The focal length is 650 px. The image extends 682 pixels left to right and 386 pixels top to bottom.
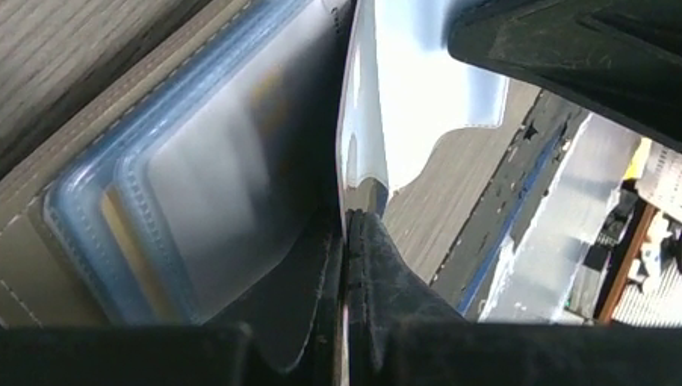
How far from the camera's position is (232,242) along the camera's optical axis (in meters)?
0.126

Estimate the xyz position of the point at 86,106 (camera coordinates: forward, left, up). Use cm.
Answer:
(9.4, 3.7, 1.3)

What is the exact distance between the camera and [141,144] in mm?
97

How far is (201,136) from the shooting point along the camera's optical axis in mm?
108

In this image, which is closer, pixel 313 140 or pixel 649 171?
pixel 313 140

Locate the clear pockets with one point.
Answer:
(212, 167)

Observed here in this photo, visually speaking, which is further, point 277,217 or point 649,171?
point 649,171

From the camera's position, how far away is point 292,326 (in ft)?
0.267

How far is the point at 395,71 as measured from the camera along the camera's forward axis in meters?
0.165

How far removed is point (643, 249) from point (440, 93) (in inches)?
127.92

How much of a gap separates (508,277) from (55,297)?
0.353m

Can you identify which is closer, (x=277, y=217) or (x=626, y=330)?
(x=626, y=330)

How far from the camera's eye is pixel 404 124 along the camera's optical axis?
0.594 ft

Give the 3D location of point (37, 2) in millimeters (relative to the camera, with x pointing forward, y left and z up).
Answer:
(82, 39, 24)

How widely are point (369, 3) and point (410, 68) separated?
3.6 cm

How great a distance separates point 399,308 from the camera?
0.291 feet

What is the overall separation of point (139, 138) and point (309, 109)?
45 millimetres

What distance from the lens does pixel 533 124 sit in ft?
1.100
